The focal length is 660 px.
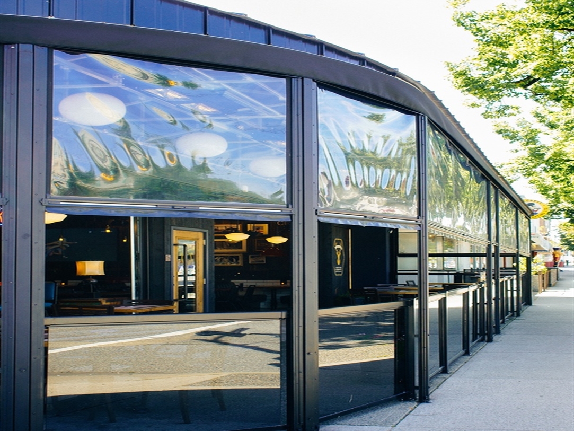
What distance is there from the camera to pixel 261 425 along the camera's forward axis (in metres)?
5.23

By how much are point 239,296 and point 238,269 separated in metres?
5.37

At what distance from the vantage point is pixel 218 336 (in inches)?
197

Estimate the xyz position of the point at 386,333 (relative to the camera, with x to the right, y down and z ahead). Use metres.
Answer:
(1.00, 1.18, 6.64)

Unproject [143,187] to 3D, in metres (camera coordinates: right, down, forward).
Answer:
(-1.04, -0.20, 4.83)

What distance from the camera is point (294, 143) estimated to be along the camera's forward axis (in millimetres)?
5371

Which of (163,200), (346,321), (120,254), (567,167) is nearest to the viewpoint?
(163,200)

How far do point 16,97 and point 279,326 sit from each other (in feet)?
8.45

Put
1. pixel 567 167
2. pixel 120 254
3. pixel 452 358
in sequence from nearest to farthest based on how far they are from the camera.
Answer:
pixel 452 358, pixel 120 254, pixel 567 167

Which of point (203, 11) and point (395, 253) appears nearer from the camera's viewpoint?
point (203, 11)

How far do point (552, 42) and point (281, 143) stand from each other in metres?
13.9

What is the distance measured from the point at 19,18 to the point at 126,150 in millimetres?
1127

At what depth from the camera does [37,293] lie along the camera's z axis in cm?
446

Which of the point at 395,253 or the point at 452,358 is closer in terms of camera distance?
the point at 452,358

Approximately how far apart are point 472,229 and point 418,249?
148 inches

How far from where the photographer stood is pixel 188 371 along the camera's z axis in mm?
4926

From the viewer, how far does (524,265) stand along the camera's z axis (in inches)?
1025

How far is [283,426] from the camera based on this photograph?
5301 mm

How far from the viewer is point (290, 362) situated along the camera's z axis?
5.30 m

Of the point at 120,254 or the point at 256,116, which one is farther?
the point at 120,254

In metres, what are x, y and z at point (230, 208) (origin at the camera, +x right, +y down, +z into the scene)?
(-0.43, -0.06, 5.14)

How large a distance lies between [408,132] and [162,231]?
380 inches

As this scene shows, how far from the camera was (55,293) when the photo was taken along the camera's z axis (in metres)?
11.3
